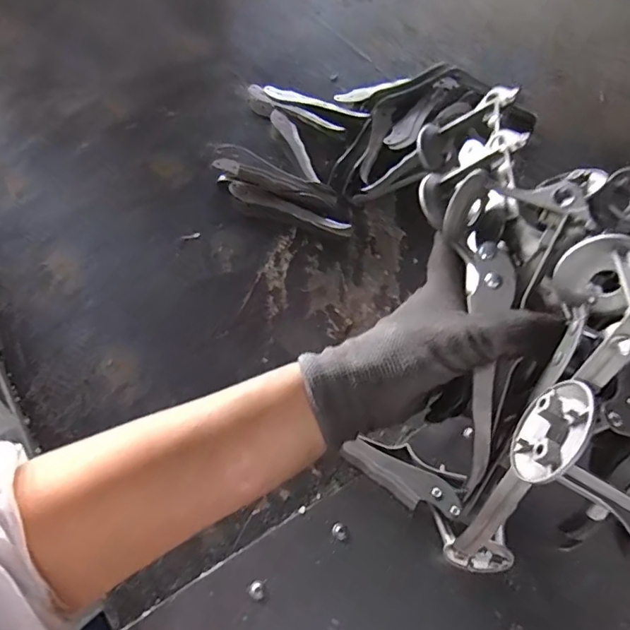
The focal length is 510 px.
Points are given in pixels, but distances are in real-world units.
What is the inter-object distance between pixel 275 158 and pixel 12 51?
418mm

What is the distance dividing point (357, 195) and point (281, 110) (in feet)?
0.51

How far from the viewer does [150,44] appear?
70.0cm

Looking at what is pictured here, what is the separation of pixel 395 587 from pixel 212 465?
0.606 ft

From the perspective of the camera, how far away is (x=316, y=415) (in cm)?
27.2

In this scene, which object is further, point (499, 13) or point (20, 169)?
point (499, 13)

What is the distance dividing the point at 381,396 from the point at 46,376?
31.6 cm

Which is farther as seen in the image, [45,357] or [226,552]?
[45,357]

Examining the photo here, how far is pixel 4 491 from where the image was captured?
0.24 m

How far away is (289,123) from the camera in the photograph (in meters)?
0.60

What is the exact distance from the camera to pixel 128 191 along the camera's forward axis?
1.813 ft

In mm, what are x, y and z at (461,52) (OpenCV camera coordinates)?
(200, -358, 699)

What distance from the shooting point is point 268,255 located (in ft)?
1.70

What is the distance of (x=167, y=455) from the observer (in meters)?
0.26

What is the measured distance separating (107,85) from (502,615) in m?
0.69

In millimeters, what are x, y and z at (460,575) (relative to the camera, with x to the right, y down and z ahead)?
(103, 183, 361)

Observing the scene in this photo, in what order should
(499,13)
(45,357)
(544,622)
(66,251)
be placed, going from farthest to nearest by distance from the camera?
(499,13)
(66,251)
(45,357)
(544,622)

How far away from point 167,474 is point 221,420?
3.7 cm

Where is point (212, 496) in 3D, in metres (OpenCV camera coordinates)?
(-0.054, 0.095, 0.268)

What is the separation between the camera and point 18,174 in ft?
1.89

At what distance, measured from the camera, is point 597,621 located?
342mm

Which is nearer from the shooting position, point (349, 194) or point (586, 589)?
point (586, 589)

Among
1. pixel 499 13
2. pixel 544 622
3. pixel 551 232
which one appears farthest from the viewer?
pixel 499 13
